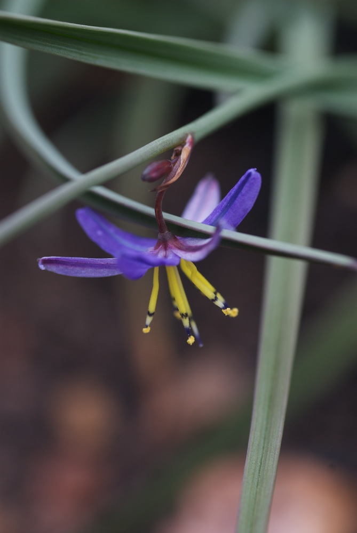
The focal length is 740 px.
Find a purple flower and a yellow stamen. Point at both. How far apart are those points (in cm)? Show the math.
Purple flower: at (165, 244), depth ≈ 6.5 cm
Yellow stamen: at (181, 303), depth ≈ 6.7 cm
Difference in the image plane ≈ 0.5 cm
Depth difference = 6.7 - 6.5 = 0.2 cm
Distance = √(difference in the image plane² + depth difference²) = √(0.5² + 0.2²) = 0.5 cm
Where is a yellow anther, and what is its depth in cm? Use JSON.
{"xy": [152, 301], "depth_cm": 6.8}
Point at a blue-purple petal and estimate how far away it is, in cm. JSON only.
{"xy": [81, 266], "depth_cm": 6.5}
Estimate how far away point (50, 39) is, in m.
0.066
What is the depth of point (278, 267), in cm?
8.6
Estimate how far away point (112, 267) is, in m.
0.065
